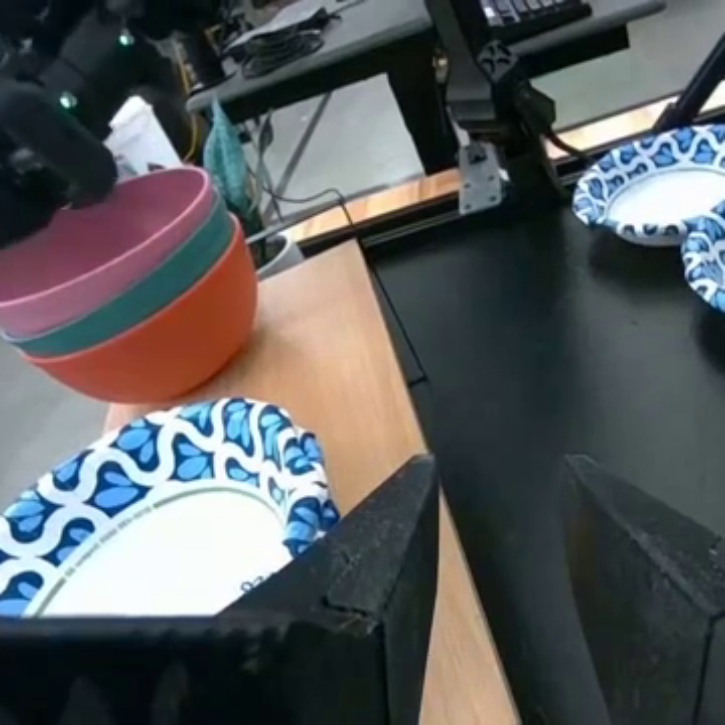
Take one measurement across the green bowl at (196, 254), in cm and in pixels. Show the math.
True span ~ 13.1 cm
Opposite edges: (27, 354), (232, 226)
Span in the image = sqrt((232 - 27)**2 + (354 - 226)**2) = 242 px
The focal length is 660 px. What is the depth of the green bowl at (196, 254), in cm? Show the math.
Distance = focal length * true span / span in the image = 660 * 13.1 / 242 = 35.7 cm
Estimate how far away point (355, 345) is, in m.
0.390
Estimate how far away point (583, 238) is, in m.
0.663
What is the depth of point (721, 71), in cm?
65.8
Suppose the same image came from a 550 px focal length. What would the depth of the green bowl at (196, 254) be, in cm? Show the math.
Distance = focal length * true span / span in the image = 550 * 13.1 / 242 = 29.8 cm
